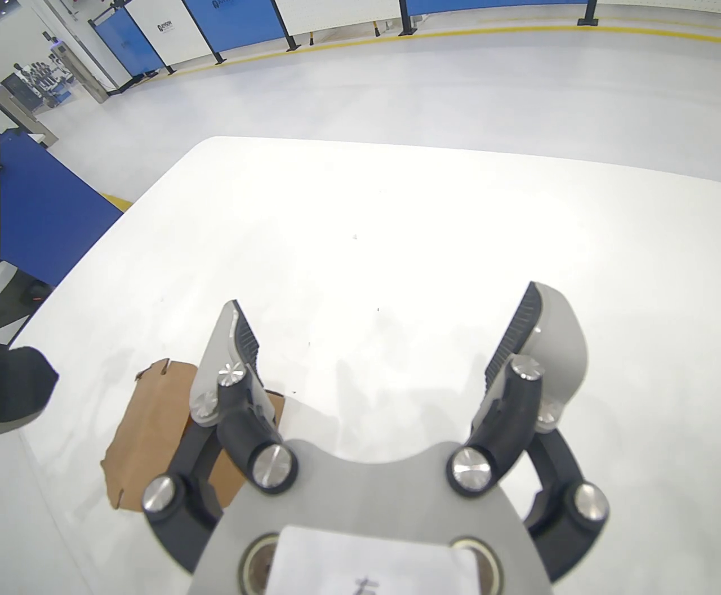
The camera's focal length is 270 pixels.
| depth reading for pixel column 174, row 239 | 430 millimetres |
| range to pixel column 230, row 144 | 571 millimetres |
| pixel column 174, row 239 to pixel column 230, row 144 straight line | 270 millimetres |
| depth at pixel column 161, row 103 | 3494 millimetres |
